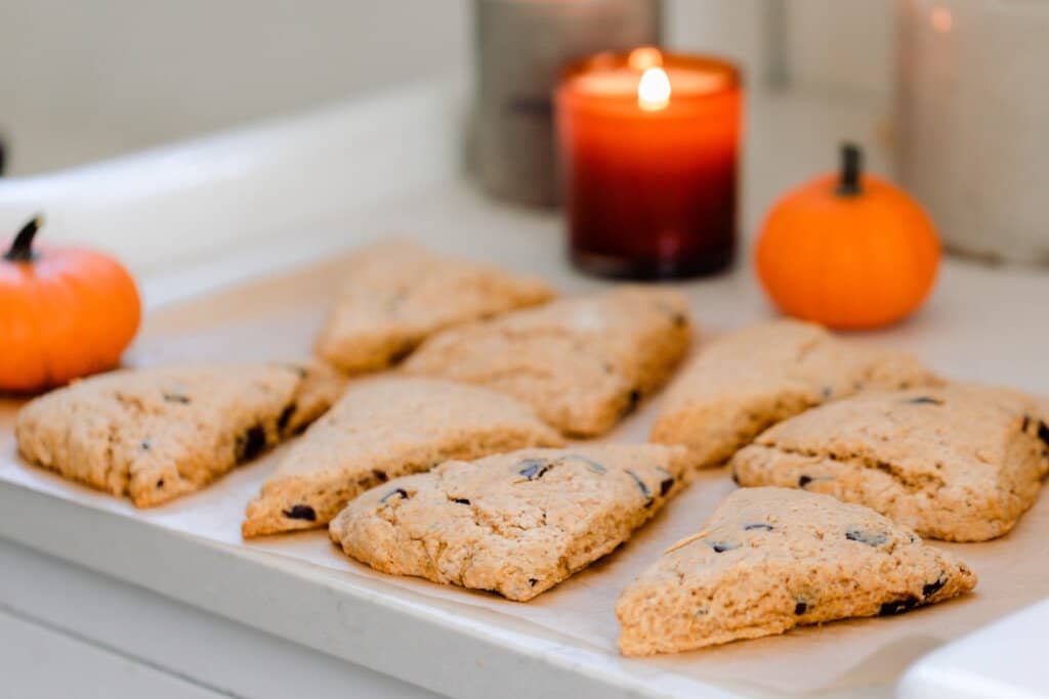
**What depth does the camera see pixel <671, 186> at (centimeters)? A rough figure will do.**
101 cm

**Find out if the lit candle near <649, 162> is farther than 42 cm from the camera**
Yes

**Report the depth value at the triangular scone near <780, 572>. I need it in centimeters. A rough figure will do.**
73 cm

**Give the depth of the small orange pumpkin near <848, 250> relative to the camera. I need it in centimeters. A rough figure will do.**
94 cm

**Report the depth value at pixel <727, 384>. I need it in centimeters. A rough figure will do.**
86 cm

